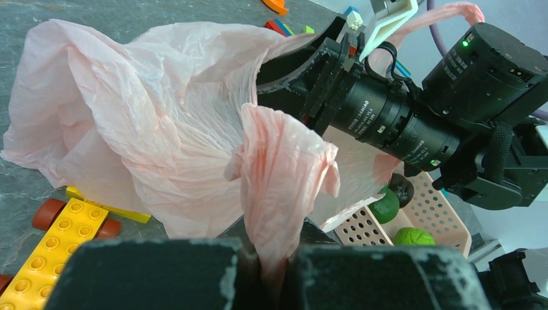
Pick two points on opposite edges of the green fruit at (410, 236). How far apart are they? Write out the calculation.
Real size ~ 5.5 cm
Edge pixels: (395, 236), (431, 236)
Apparent size = 431 - 395 = 36 px
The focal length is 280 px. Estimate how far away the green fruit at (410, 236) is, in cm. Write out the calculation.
Depth = focal length * real size / apparent size = 280 * 5.5 / 36 = 42.8 cm
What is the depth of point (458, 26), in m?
0.794
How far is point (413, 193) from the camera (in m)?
0.493
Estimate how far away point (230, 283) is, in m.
0.032
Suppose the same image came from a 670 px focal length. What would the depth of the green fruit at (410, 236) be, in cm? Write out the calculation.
Depth = focal length * real size / apparent size = 670 * 5.5 / 36 = 102.4 cm
